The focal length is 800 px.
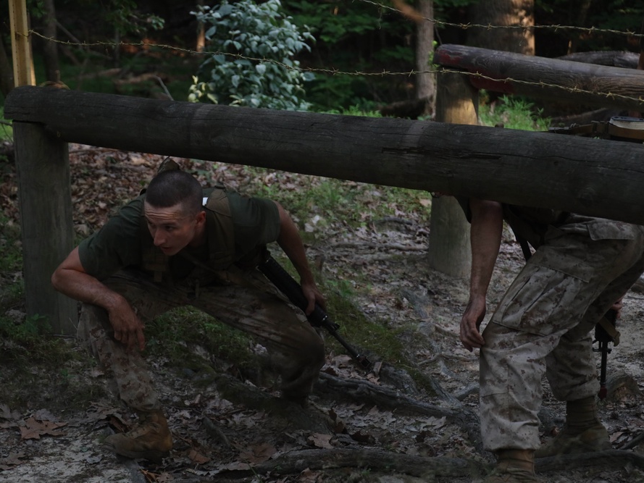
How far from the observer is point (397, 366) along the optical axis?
515cm

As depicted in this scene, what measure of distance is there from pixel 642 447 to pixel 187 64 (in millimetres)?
13143

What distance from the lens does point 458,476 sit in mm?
3633

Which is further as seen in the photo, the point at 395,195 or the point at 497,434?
the point at 395,195

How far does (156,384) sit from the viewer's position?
4.83m

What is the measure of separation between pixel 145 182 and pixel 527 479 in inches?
211

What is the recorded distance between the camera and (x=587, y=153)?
2.87 metres

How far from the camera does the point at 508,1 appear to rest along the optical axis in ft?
38.8

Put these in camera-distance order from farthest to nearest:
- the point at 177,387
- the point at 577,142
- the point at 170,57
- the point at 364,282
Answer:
the point at 170,57 → the point at 364,282 → the point at 177,387 → the point at 577,142

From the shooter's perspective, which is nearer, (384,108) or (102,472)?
(102,472)

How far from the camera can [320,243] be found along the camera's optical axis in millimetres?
7256

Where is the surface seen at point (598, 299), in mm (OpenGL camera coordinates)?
(1290, -270, -3682)

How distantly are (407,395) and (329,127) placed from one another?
1978 millimetres

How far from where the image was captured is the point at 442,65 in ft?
19.8

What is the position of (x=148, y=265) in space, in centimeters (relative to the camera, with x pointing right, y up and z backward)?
(-86, -12, -395)

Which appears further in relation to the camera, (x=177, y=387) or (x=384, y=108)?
(x=384, y=108)

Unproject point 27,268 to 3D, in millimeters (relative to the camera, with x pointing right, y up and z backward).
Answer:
(-1775, -161, -4825)

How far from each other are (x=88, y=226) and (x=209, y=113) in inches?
116

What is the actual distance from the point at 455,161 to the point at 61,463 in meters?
2.49

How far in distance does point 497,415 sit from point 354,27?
34.4ft

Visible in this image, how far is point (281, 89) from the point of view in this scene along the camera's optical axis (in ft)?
32.6

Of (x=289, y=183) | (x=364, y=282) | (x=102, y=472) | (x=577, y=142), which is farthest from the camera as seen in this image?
(x=289, y=183)

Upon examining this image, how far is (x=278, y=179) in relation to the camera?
8.34 meters
